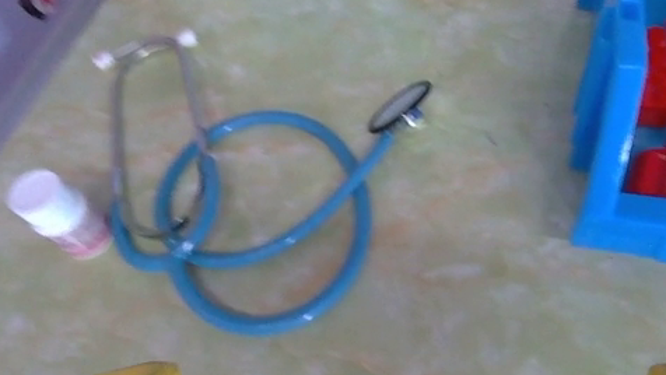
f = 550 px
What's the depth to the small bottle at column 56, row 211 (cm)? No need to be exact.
27 cm
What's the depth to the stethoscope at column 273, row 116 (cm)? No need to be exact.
34 cm
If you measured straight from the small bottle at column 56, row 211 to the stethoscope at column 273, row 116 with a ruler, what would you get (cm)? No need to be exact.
13 cm
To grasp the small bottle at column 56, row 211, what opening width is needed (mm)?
27 mm
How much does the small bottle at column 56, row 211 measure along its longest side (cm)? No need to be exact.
6 cm
